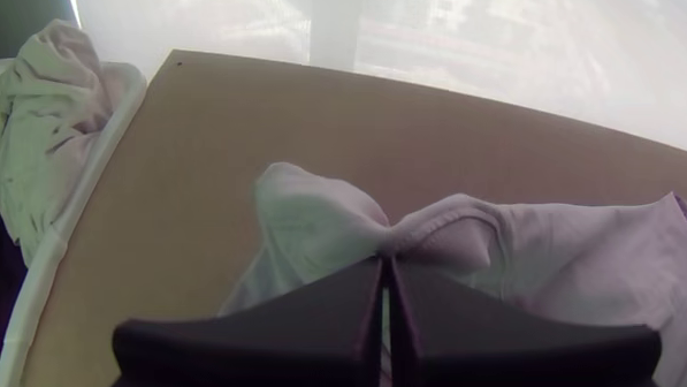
Operator: Find the depth of point 369,25. Measure in cm. Roughly is fine. Number only.
Robot: 63
Operator: How far into the scene is point 642,29, counting from the camera in cm? Roughly is fine. Number only.
Robot: 50
Operator: Which is nearer in depth, point 582,182 or point 131,291?
Robot: point 131,291
Operator: I wonder if point 134,70 is further away from the camera than point 161,192. Yes or no?
Robot: Yes
Operator: From where this photo was taken, how far away is point 147,234 in cm? Roughly is fine. Number only.
Robot: 32
Operator: In the actual world, point 369,25 is how far from point 582,182 in cm? Roughly is fine. Number only.
Robot: 43
Operator: Judging from the image, how far is point 134,70 from point 161,192 in cm? Roughly is fine. Number only.
Robot: 18
